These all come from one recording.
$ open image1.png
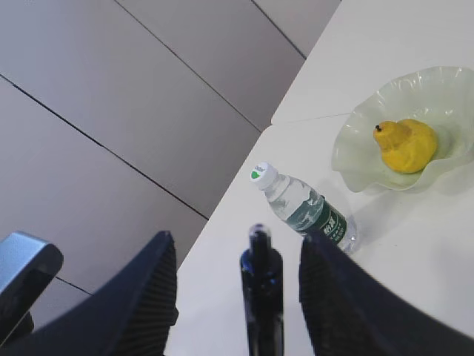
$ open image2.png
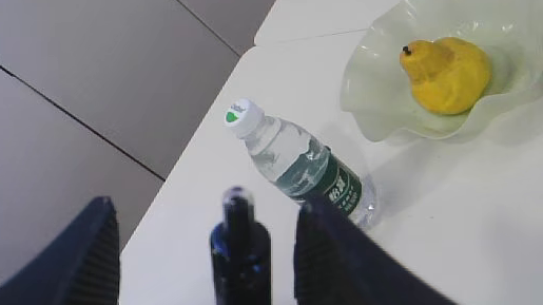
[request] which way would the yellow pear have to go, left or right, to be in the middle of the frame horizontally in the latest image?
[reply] left
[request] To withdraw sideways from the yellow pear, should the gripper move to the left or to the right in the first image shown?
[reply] left
